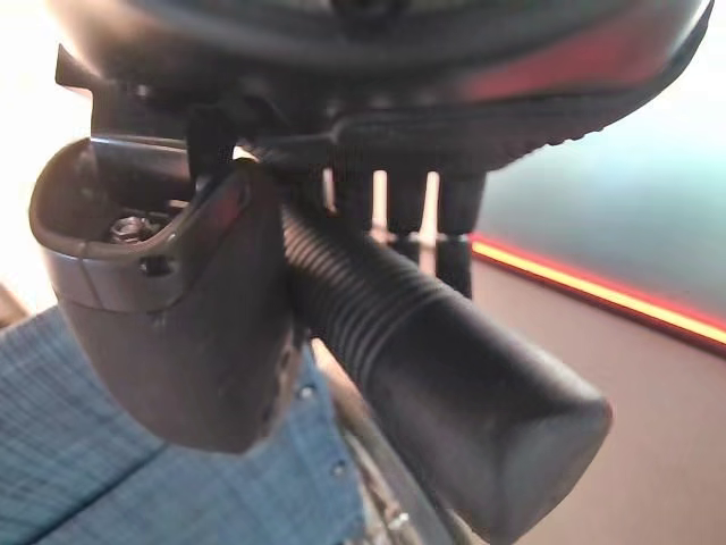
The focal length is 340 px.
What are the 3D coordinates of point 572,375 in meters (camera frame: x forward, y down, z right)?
(0.064, 0.017, 0.039)

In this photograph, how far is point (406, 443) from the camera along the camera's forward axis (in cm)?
6.7

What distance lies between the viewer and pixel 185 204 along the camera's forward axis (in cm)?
6.6

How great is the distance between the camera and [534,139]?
0.213 feet

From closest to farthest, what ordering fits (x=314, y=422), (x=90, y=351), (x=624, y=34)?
(x=624, y=34) < (x=90, y=351) < (x=314, y=422)

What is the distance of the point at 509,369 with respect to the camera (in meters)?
0.06

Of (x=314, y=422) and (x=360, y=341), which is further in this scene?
(x=314, y=422)

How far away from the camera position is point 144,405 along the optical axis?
77 millimetres

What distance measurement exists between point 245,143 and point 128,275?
0.108 ft

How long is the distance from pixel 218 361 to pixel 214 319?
0.40 inches

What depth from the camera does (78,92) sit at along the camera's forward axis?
0.07m

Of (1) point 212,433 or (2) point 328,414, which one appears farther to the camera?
(2) point 328,414

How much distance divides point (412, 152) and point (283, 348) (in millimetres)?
56

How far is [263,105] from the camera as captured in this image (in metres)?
0.06

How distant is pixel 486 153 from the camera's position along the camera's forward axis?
0.07m

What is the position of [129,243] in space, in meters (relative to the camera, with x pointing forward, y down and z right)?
(0.060, -0.007, -0.041)

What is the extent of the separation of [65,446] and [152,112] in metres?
0.19

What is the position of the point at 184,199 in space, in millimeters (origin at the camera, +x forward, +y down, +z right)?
(65, -16, -34)

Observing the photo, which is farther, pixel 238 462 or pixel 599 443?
pixel 238 462

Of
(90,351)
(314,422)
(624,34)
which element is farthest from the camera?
(314,422)

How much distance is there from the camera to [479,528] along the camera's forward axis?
60 mm

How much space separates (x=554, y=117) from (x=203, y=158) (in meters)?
0.06

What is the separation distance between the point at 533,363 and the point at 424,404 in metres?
0.02
